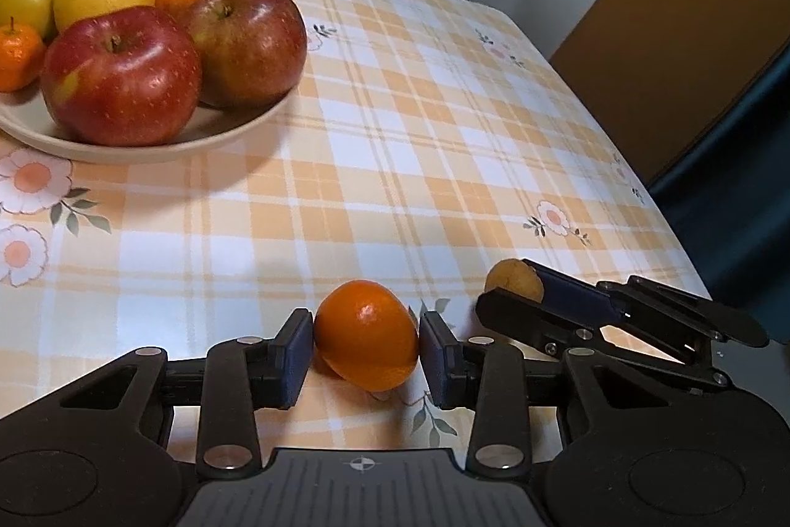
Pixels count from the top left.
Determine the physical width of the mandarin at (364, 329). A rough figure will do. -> roughly 38 mm
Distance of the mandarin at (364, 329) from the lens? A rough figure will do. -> 143 mm.
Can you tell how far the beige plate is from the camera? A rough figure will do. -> 172 mm, roughly.
